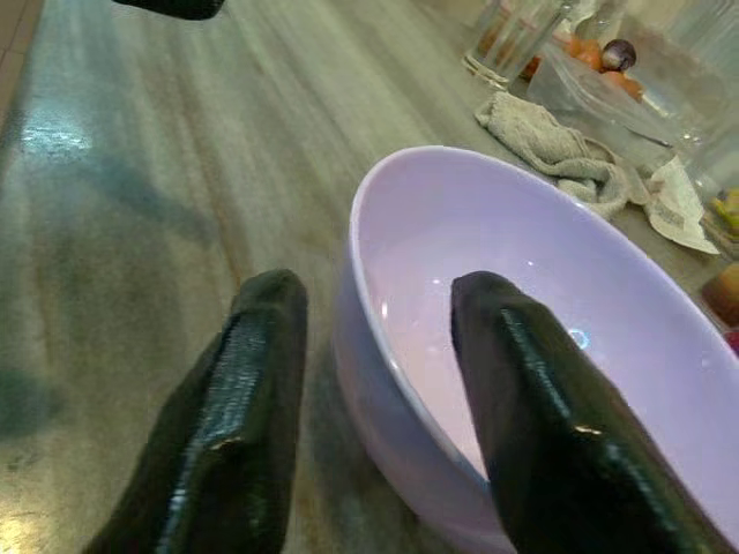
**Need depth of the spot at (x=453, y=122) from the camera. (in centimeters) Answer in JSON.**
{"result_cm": 38.9}

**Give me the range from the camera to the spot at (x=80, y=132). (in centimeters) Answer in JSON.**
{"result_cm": 18.5}

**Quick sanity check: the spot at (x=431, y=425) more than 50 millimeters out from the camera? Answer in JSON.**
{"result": true}

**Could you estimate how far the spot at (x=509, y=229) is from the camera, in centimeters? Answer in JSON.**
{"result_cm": 19.7}

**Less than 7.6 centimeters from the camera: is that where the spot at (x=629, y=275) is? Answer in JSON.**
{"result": false}

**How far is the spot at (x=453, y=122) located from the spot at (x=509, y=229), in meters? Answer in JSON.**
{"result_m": 0.219}

